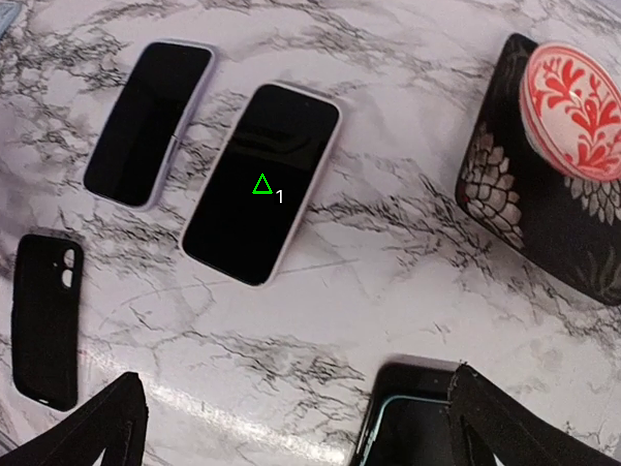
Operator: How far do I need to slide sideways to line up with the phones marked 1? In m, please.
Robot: Estimate: 0.022 m to the left.
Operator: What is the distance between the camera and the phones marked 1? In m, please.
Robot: Somewhere near 0.251 m.
